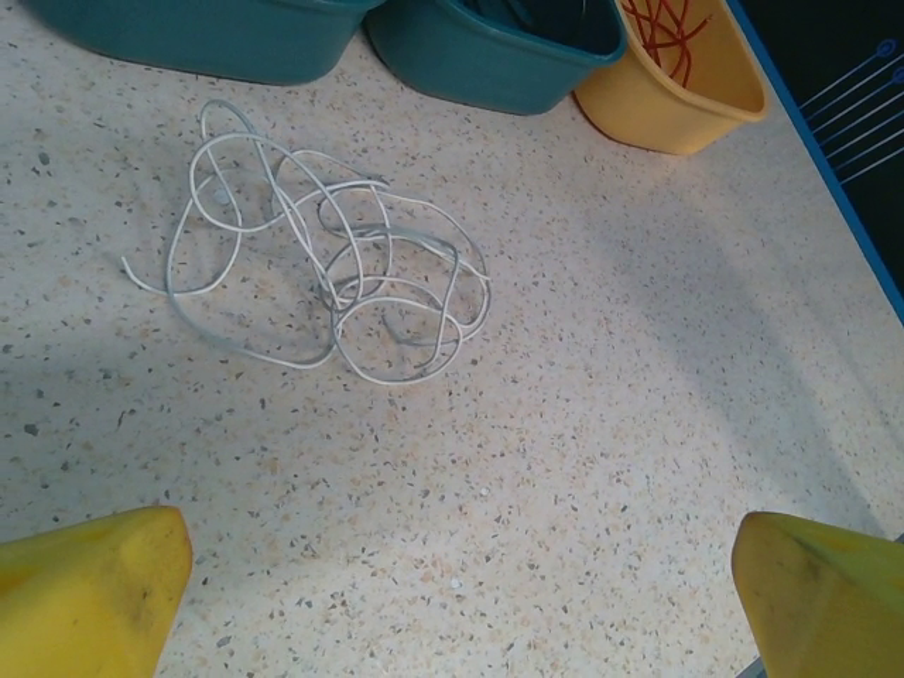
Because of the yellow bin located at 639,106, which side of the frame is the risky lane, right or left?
right
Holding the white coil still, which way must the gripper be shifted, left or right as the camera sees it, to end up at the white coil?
left
